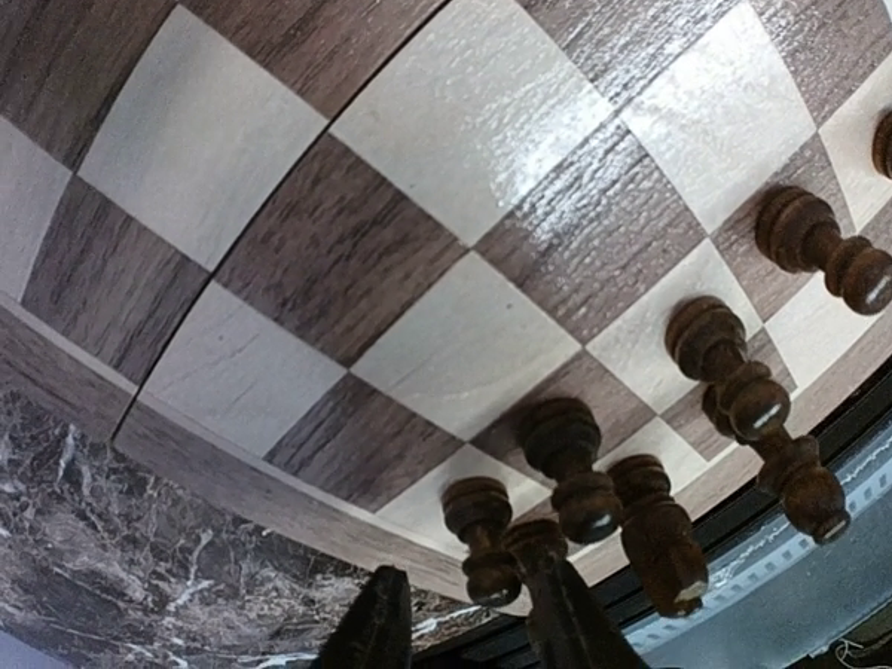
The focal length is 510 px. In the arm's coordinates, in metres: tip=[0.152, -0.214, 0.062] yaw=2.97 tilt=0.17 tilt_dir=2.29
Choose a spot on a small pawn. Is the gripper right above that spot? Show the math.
Small pawn: pixel (477, 512)
Going straight down, the gripper lands at: (475, 584)
Error right in the image ≈ 0.003 m
Error up in the image ≈ 0.006 m
Image right, in the arm's axes = (cos(yaw), sin(yaw)) = (cos(2.97), sin(2.97)) = (-0.985, 0.171)
Image up, in the arm's axes = (-sin(yaw), cos(yaw)) = (-0.171, -0.985)
Move = error right × image right + error up × image up = 0.003 × (-0.985, 0.171) + 0.006 × (-0.171, -0.985) = (-0.004, -0.005) m
Target = tip + move = (0.152, -0.214) + (-0.004, -0.005) = (0.148, -0.219) m
Distance to move = √((-0.004)² + (-0.005)²) = 0.006 m
Lined up (within 0.02 m)? 0.006 < 0.02, so yes
